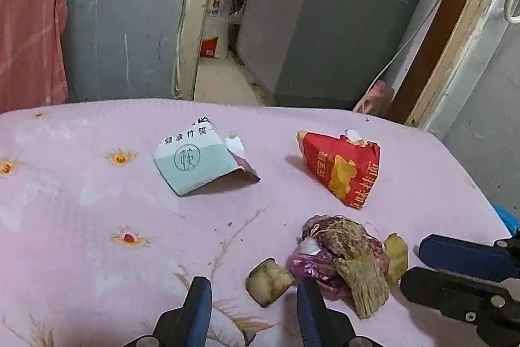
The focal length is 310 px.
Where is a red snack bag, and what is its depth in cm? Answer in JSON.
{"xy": [343, 168], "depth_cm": 16.2}
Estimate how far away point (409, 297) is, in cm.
12.9
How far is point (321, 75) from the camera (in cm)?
105.7
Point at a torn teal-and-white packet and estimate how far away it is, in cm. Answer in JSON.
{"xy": [200, 163], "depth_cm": 15.2}
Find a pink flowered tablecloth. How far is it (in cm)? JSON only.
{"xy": [24, 251], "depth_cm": 10.2}
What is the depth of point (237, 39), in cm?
130.7
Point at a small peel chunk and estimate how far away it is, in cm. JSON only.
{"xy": [268, 282], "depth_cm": 12.6}
